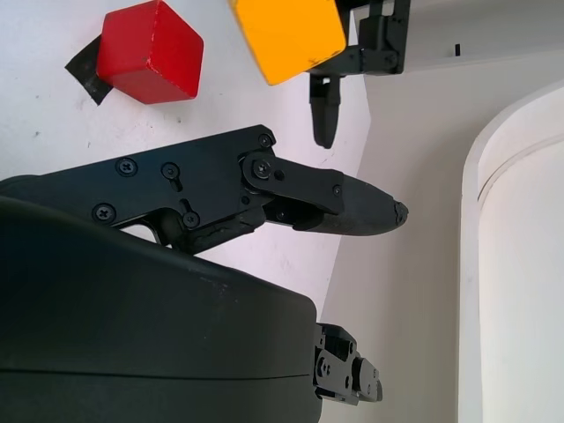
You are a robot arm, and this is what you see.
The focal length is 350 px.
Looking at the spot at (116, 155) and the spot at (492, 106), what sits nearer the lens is the spot at (116, 155).
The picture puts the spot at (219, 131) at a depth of 36.9 cm.
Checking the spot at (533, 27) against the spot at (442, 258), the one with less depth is the spot at (442, 258).
